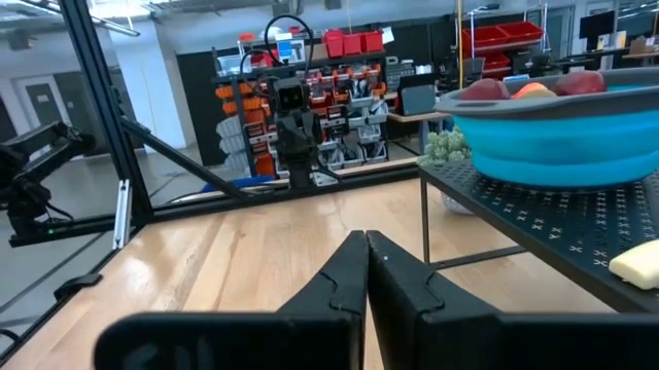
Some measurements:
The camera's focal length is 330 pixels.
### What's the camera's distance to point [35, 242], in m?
Point [35, 242] sits about 0.714 m away.

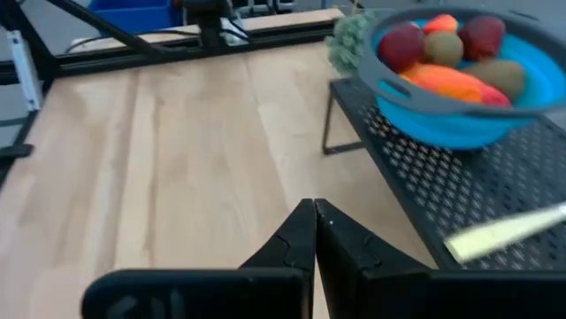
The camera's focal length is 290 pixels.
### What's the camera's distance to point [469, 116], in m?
Point [469, 116] sits about 0.229 m away.

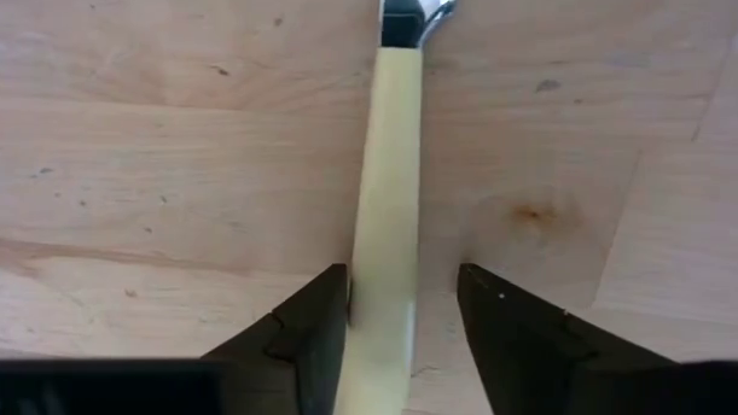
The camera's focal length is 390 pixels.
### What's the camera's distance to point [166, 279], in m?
Point [166, 279] sits about 0.118 m away.

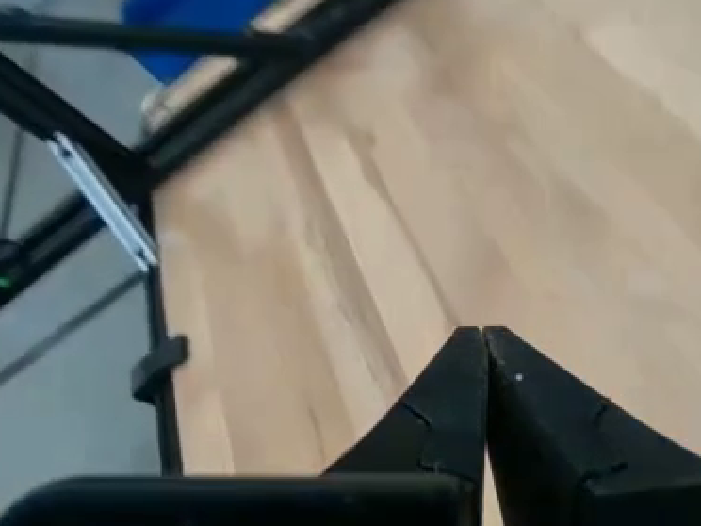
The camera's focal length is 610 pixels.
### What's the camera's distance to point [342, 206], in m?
Point [342, 206] sits about 0.500 m away.

